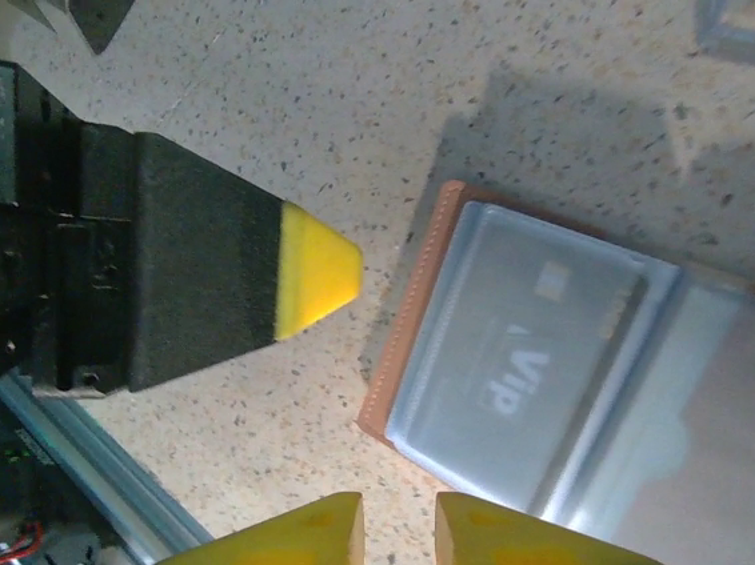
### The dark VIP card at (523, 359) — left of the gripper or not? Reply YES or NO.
NO

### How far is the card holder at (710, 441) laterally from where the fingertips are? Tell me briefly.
85 millimetres to the right or so.

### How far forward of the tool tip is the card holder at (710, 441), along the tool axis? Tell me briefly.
About 45 millimetres along the axis.

